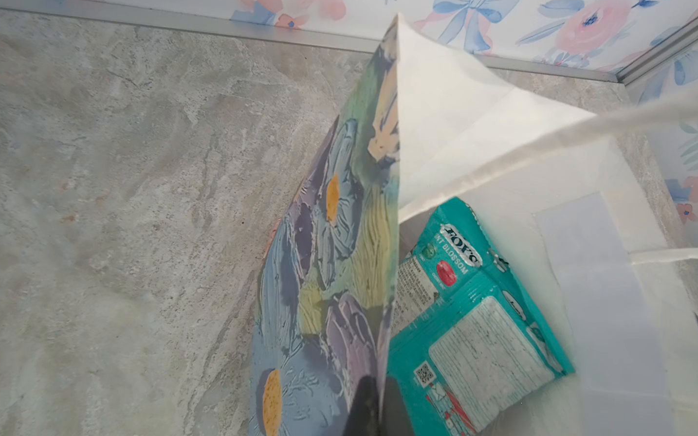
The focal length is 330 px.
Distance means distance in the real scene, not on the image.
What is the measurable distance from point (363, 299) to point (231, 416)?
0.860 feet

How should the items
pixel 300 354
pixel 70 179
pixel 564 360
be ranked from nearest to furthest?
pixel 300 354, pixel 564 360, pixel 70 179

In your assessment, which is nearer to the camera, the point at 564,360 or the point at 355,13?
the point at 564,360

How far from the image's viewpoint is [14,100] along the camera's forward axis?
319mm

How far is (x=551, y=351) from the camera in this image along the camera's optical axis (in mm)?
201

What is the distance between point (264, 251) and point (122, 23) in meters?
0.273

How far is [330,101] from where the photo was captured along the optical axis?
417mm

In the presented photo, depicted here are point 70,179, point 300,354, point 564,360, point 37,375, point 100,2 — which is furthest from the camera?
point 100,2

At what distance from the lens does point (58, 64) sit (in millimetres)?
337

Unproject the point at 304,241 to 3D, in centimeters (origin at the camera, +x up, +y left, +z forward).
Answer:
(-1.1, 2.1, 16.7)

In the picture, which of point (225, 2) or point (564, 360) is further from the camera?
point (225, 2)

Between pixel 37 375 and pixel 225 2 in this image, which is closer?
pixel 37 375

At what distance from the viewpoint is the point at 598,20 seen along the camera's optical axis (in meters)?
0.531

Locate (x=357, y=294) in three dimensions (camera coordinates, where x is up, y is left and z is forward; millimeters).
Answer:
(-23, -3, 107)

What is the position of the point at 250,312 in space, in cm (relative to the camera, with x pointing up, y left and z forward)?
(-8.3, 9.2, 32.7)

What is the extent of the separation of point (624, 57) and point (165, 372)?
94.4 centimetres

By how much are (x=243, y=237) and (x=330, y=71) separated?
23.1cm

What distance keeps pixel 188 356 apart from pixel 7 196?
19.2 centimetres

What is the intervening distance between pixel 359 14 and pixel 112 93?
12.04 inches

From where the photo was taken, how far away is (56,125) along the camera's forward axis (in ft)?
1.061

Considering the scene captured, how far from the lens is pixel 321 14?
437 mm

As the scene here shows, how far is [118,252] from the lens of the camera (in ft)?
1.018

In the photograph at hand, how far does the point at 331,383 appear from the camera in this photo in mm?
125
